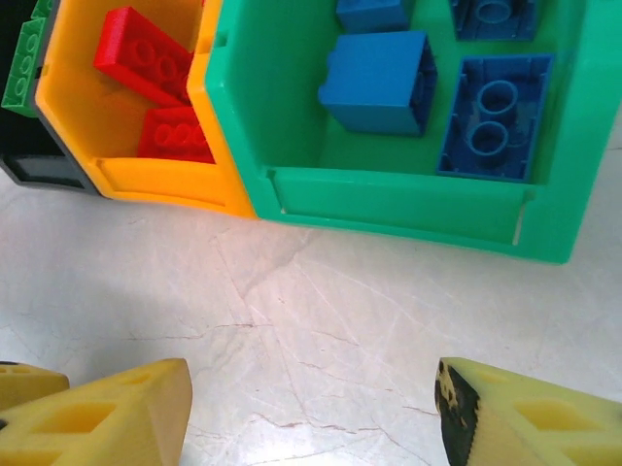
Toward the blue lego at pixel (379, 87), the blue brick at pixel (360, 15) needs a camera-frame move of 0.4 cm to the right, 4.5 cm down and 2.7 cm back.
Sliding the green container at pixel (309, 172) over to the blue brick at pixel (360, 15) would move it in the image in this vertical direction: up.
